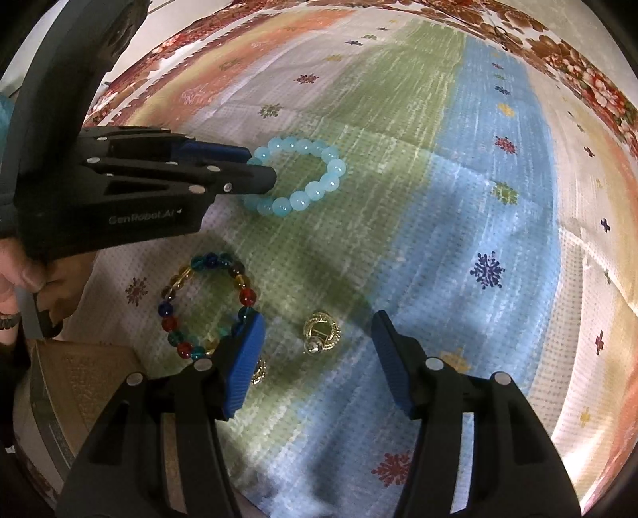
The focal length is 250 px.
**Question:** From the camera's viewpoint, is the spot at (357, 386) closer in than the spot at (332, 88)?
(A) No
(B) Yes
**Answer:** B

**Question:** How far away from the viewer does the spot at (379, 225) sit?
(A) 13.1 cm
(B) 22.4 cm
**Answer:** A

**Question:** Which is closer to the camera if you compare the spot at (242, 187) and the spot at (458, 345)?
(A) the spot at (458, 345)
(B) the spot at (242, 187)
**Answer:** A

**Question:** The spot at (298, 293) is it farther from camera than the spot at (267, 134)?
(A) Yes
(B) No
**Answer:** B

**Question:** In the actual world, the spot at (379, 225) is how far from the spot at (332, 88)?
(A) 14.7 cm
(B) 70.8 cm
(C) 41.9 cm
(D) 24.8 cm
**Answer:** A

